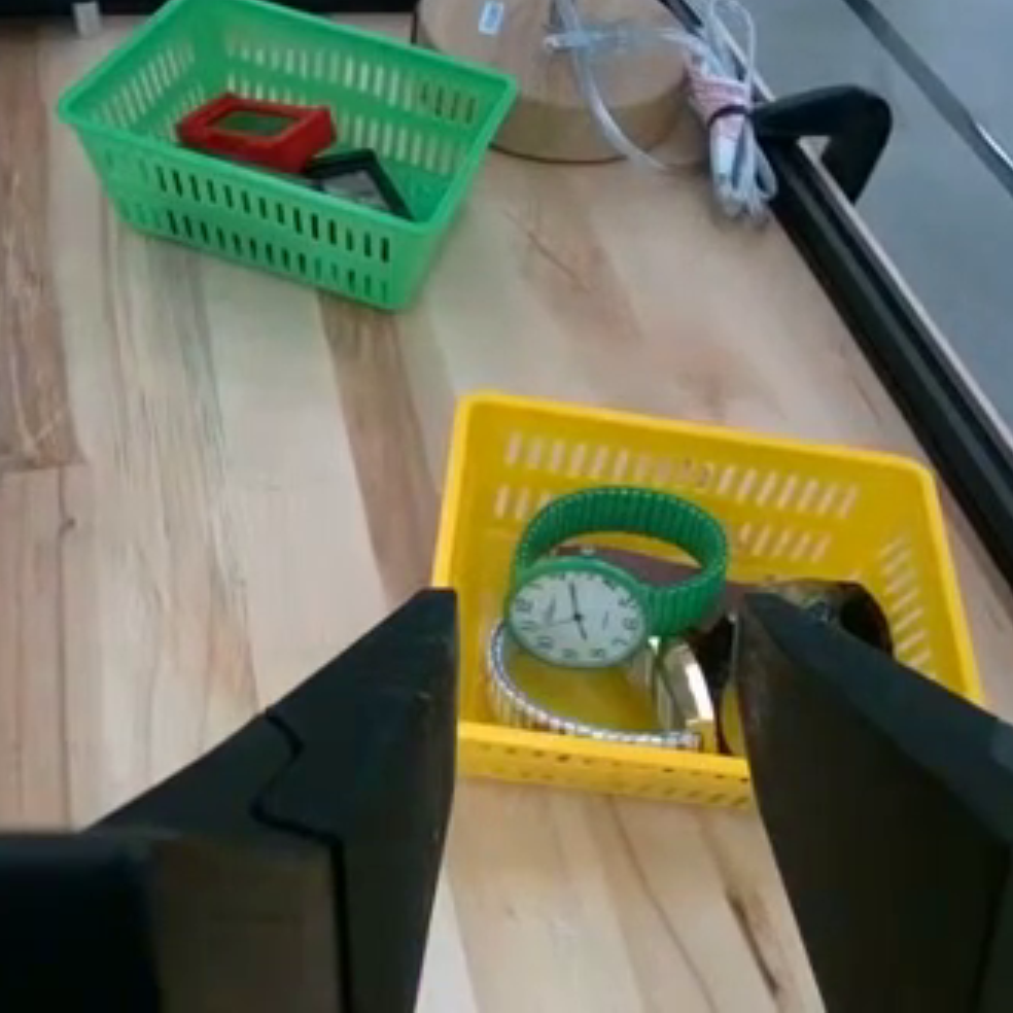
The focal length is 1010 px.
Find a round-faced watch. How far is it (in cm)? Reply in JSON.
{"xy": [588, 613], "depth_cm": 28.9}
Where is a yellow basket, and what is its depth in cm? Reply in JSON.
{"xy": [829, 508], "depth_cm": 33.5}
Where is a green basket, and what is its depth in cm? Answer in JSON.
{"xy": [418, 103], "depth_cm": 44.1}
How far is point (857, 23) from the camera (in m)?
2.612
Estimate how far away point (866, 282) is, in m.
0.439
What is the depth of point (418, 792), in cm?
8.1
